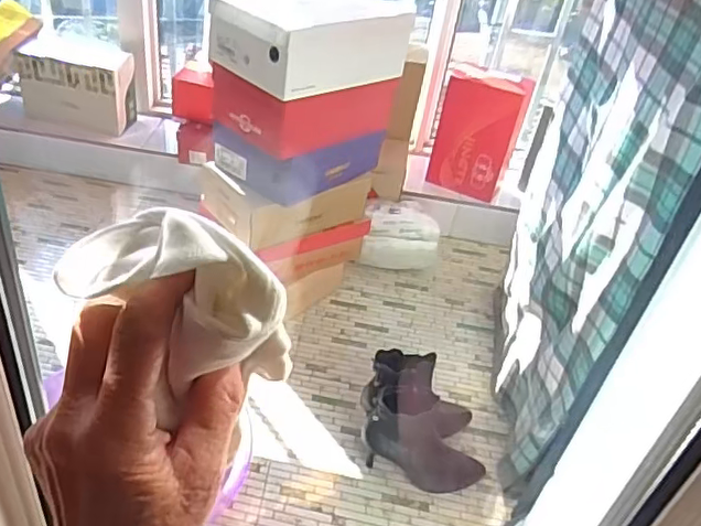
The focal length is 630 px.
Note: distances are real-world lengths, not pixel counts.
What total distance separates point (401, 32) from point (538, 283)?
1.743 ft

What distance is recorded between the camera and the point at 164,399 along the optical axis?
9.50 inches

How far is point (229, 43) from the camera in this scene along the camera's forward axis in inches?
45.54

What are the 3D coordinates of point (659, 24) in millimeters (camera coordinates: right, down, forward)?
(430, -338, 963)

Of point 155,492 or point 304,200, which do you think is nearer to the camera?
point 155,492

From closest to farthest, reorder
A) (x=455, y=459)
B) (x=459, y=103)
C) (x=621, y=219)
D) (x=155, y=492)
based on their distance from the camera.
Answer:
(x=155, y=492), (x=621, y=219), (x=455, y=459), (x=459, y=103)

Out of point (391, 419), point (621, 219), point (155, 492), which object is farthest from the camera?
point (391, 419)

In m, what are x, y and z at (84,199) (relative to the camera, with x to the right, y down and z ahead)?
(-0.826, -0.199, 1.862)

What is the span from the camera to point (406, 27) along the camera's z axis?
117.8 centimetres

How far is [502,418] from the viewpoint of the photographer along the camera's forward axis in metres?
1.393

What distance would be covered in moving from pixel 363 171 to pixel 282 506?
2.355ft

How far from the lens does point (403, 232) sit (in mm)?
1651

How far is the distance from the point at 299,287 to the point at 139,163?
0.816m

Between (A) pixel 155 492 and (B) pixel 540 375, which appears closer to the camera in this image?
(A) pixel 155 492

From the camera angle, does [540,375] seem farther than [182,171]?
No

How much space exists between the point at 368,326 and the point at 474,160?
0.599m

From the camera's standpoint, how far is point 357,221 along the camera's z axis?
1.448 m

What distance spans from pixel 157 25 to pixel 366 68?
1.038 meters

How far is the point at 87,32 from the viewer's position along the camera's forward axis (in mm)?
2003

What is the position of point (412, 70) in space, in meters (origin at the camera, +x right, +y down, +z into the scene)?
(0.154, -0.498, 1.661)

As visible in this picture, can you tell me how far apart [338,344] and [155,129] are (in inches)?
39.79

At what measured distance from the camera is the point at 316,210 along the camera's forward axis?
54.15 inches

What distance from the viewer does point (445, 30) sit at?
1830 millimetres
